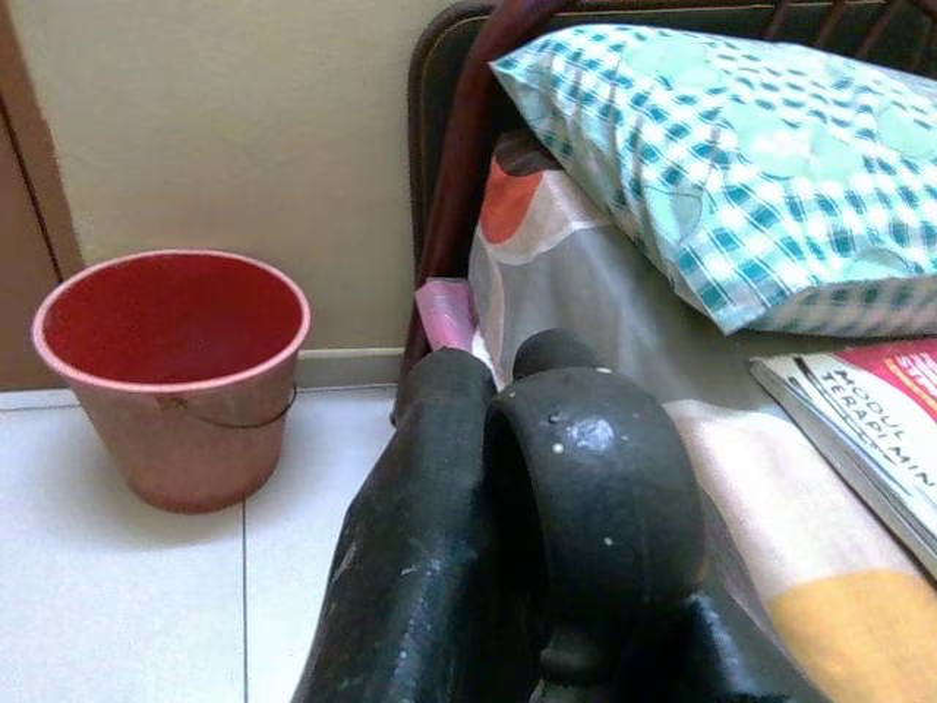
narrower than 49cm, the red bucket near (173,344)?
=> yes
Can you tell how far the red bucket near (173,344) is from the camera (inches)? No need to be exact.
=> It's about 34in away.
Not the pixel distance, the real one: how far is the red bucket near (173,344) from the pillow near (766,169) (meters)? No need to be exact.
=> 0.78m or so.
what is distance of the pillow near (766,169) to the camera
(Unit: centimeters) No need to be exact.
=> About 38cm.
